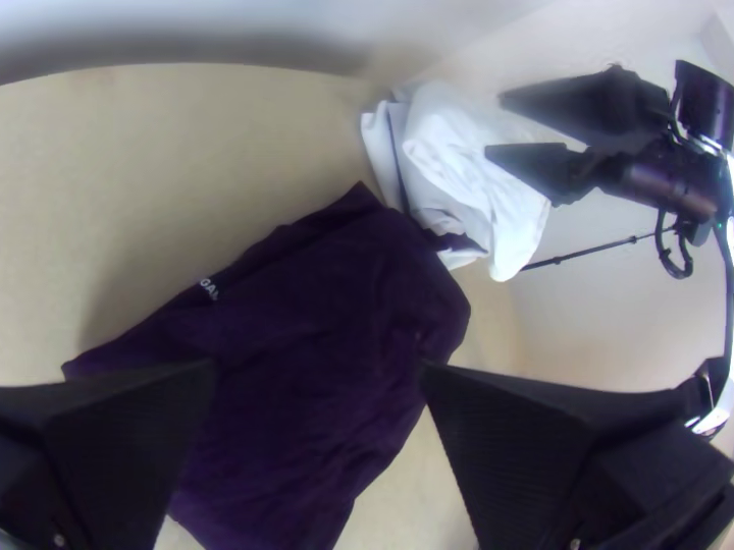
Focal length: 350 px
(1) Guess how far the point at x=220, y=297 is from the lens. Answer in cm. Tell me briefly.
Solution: Roughly 20cm from the viewpoint.
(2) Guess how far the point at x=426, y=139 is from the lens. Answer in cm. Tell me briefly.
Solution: Roughly 36cm from the viewpoint.
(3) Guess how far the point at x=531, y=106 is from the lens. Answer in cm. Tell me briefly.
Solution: Roughly 17cm from the viewpoint.
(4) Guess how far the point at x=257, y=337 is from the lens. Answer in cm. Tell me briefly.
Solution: Roughly 20cm from the viewpoint.
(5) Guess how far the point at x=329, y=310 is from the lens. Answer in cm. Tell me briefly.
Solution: Roughly 23cm from the viewpoint.
